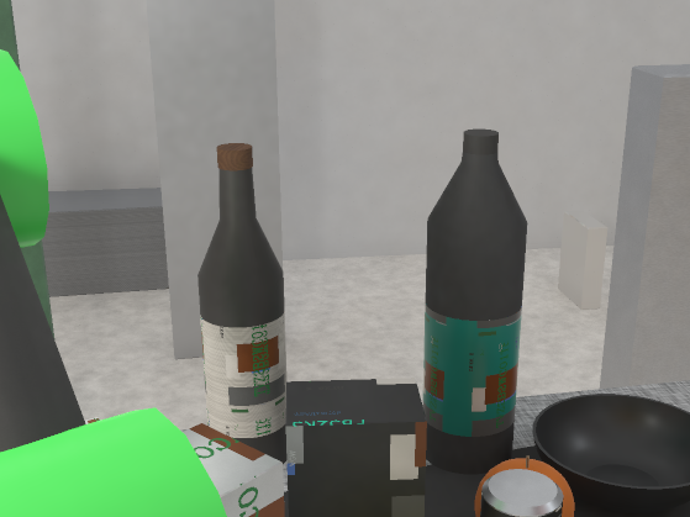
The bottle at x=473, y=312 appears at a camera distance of 0.83 metres.
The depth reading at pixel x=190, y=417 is 2.77 metres.
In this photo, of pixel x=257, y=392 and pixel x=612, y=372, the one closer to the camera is pixel x=257, y=392.
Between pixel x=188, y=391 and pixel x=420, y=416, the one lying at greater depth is pixel x=188, y=391.
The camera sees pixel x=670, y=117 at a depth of 1.72 metres.
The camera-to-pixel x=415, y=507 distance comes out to 0.68 metres.
